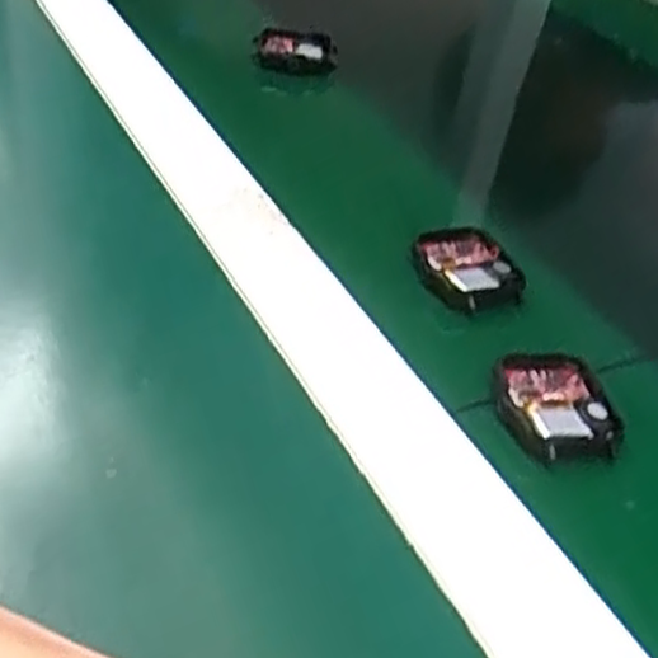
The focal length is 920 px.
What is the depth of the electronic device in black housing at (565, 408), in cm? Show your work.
Edge pixels: (495, 409), (616, 410)
Real size ~ 4.3 cm
Apparent size = sqrt((616 - 495)**2 + (410 - 409)**2) = 121 px
Distance = focal length * real size / apparent size = 920 * 4.3 / 121 = 32.7 cm
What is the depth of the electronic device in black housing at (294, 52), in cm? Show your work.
Edge pixels: (253, 44), (337, 53)
Real size ~ 4.9 cm
Apparent size = sqrt((337 - 253)**2 + (53 - 44)**2) = 84 px
Distance = focal length * real size / apparent size = 920 * 4.9 / 84 = 53.7 cm
